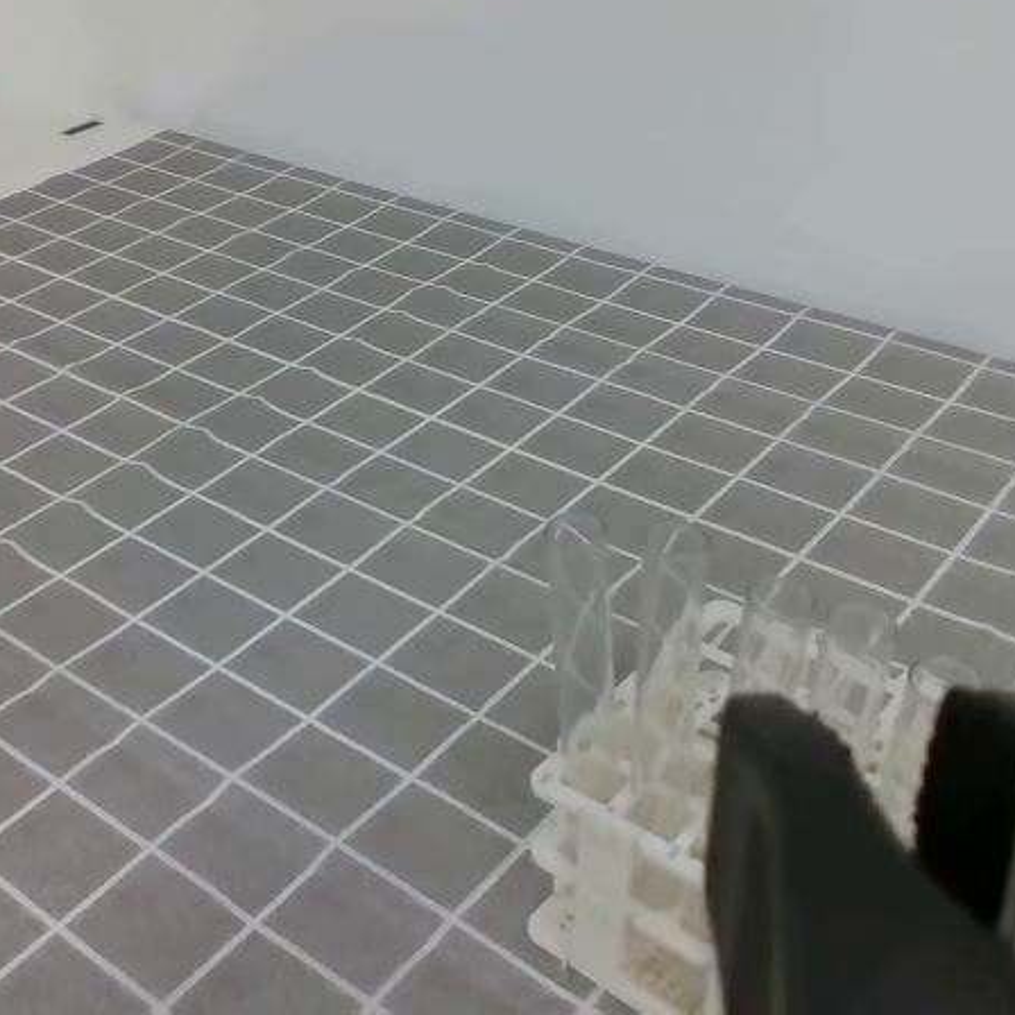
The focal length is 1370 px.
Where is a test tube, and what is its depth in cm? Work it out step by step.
Pixel: (574, 538)
Edge pixels: (553, 634), (610, 631)
Size in the image = sqrt((610 - 553)^2 + (634 - 631)^2) = 57 px
Real size ≈ 2.2 cm
Depth = focal length * real size / size in the image = 1370 * 2.2 / 57 = 52.9 cm
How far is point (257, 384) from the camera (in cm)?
70.1
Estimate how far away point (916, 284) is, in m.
0.706
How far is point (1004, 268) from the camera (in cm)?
67.3
